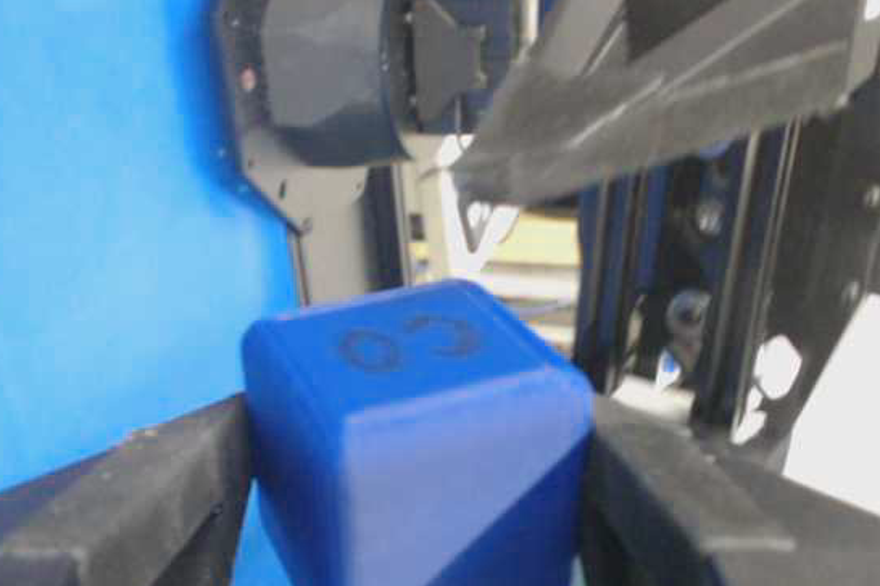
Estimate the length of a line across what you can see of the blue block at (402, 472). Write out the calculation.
Real size ≈ 5.0 cm
Edge pixels: (263, 505), (589, 429)
Apparent size = √((589 - 263)² + (505 - 429)²) = 335 px
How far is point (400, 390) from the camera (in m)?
0.134
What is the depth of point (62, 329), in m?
0.482
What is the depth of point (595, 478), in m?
0.138
